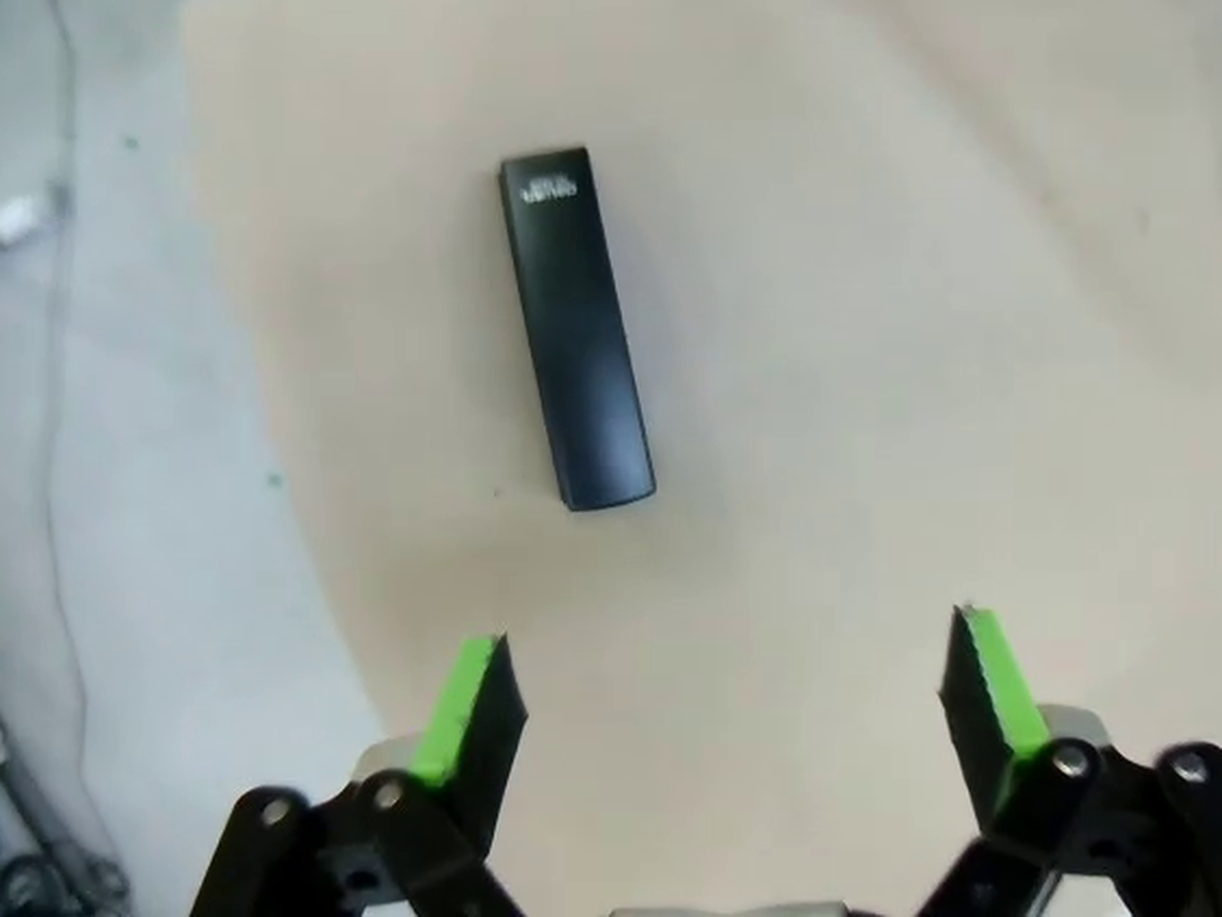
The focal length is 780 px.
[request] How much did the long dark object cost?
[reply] I can't tell its price from a photo.
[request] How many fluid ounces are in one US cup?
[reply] 8 fluid ounces
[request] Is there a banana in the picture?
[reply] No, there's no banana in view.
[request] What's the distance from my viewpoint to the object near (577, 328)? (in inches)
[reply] 9 in
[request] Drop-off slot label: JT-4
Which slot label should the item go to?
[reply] It should go to slot JT-4.
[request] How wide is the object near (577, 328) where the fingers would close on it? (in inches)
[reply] 1 in
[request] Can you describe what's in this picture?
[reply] A long black object with pale lettering near one end lies on a beige surface, with two black and green gripper fingers at the bottom and a pale area with a thin cable on the left.
